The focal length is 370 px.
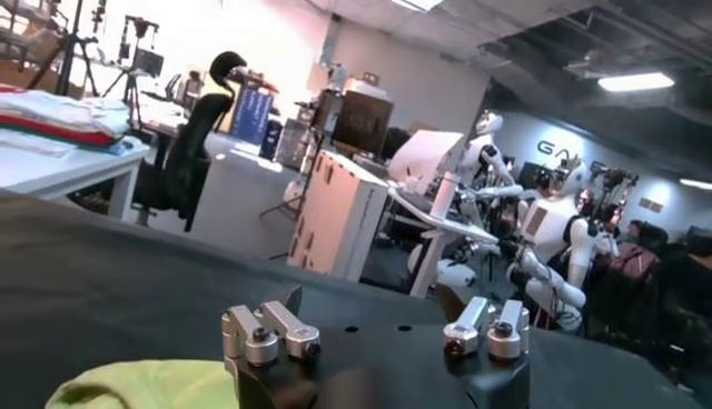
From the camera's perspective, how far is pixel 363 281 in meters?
2.606

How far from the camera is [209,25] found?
657.7 centimetres

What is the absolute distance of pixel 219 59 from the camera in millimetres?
1675

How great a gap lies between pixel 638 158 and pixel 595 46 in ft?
7.030

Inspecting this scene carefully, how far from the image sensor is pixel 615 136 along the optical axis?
21.259ft

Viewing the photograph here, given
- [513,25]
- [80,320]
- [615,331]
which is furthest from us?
[513,25]

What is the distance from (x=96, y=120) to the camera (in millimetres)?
820

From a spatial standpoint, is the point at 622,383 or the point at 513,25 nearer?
the point at 622,383

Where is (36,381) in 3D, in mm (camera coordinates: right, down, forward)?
(-233, 128, 264)

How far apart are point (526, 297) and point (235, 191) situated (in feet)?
9.567

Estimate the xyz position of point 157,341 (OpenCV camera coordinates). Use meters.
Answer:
(-0.186, 0.127, 0.339)

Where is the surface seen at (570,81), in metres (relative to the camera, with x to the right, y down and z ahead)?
(3.940, -2.289, 6.679)

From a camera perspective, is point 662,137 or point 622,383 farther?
point 662,137

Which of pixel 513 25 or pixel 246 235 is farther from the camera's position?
pixel 513 25

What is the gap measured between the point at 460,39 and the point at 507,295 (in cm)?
510.1

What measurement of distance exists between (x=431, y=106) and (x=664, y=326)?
564.5 centimetres

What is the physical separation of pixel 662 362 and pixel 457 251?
1.982 metres

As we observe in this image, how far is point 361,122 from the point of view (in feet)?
7.327

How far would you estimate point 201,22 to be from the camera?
6.532 metres

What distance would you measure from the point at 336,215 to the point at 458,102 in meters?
6.730

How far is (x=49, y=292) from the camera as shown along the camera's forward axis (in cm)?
35.0

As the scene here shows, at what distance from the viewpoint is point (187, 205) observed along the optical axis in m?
1.859

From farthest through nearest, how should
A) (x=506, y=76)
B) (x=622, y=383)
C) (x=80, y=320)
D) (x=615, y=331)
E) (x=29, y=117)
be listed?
(x=506, y=76) → (x=615, y=331) → (x=29, y=117) → (x=622, y=383) → (x=80, y=320)
